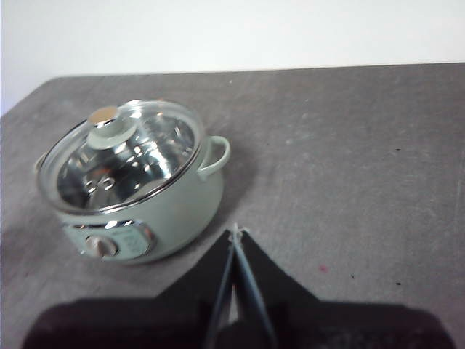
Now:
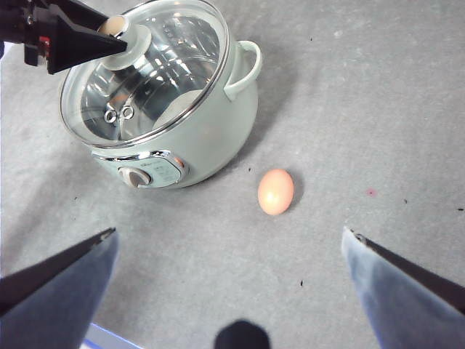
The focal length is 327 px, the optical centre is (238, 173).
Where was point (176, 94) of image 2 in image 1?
[147, 179]
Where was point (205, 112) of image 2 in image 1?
[180, 188]
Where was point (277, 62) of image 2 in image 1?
[239, 159]
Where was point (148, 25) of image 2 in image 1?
[135, 118]
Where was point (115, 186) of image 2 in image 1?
[72, 262]
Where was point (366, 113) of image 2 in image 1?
[315, 202]
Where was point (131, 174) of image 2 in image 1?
[100, 243]
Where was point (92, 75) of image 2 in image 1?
[76, 151]
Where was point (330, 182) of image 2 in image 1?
[286, 259]
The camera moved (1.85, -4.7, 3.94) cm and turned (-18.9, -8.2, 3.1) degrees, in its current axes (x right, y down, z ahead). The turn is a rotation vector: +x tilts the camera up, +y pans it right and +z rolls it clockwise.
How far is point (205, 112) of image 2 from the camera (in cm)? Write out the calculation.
Match in image 1: (180, 188)
Lens distortion: small
Corrected for the turn = (180, 188) rotated by (18.9, 8.2, -3.1) degrees = (224, 80)
Disparity in y = 80 - 112 = -32 px
Pixels from centre = 80 - 173 = -93 px
Depth = (focal length · move down - pixels from centre · move ahead) / disparity = (327 · (-4.7) - (-93) · 3.94) / (-32) = (-1536.9 - (-366.42)) / (-32) = -1170.48 / (-32) = 36.6 cm
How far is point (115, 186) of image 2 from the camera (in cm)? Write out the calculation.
Match in image 1: (72, 262)
Lens distortion: small
Corrected for the turn = (72, 262) rotated by (18.9, 8.2, -3.1) degrees = (134, 157)
Disparity in y = 157 - 186 = -29 px
Pixels from centre = 157 - 173 = -16 px
Depth = (focal length · move down - pixels from centre · move ahead) / disparity = (327 · (-4.7) - (-16) · 3.94) / (-29) = (-1536.9 - (-63.04)) / (-29) = -1473.86 / (-29) = 50.8 cm
